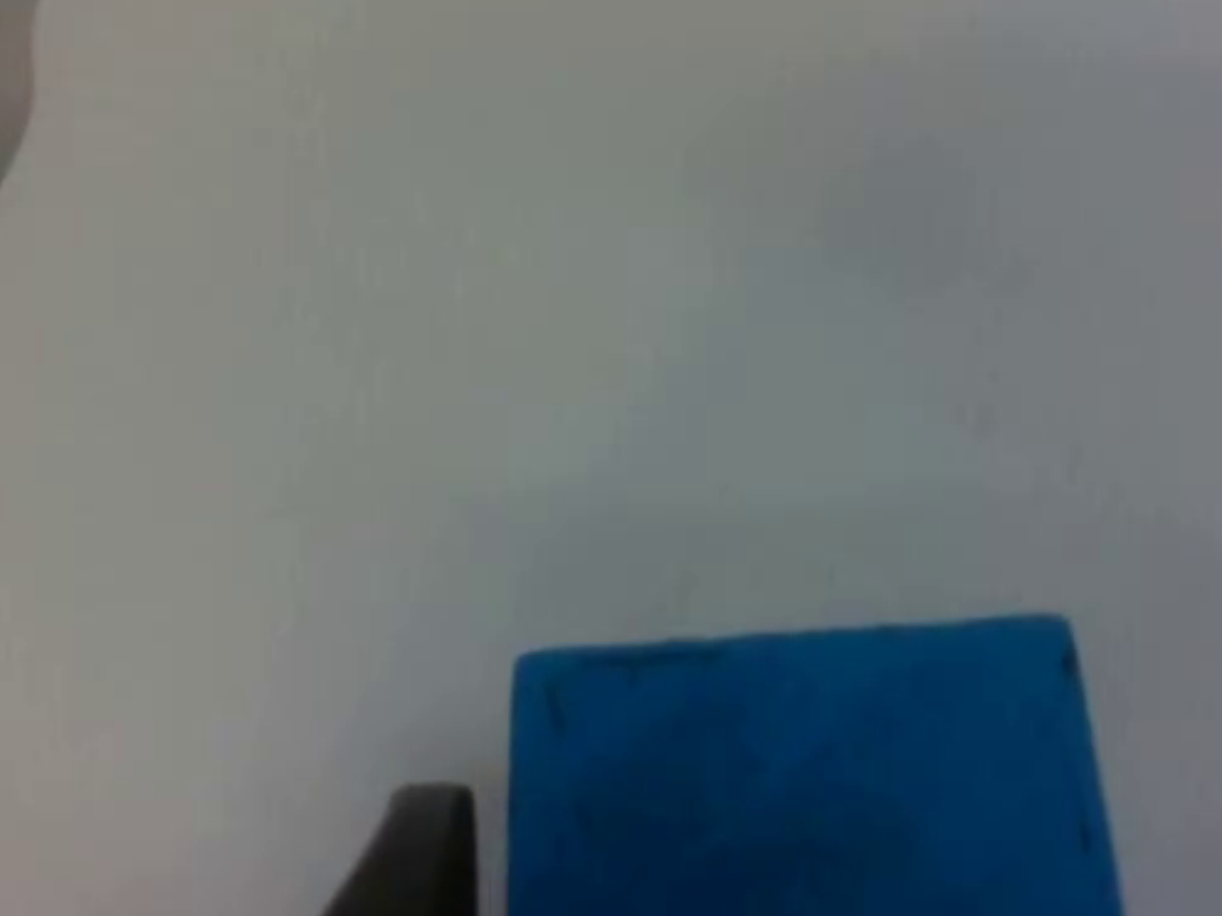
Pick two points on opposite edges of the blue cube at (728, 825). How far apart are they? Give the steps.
True span ≈ 4.7 cm
Edges: (509, 825), (1109, 825)
Span in pixels = 1109 − 509 = 600 px
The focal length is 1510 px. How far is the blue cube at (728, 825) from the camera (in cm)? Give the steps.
Depth = focal length × true span ÷ span in pixels = 1510 × 4.7 ÷ 600 = 11.8 cm
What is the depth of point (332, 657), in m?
0.200
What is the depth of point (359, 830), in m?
0.187
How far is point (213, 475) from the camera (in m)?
0.221
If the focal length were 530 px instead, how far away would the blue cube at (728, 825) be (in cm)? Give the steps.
Depth = focal length × true span ÷ span in pixels = 530 × 4.7 ÷ 600 = 4.2 cm
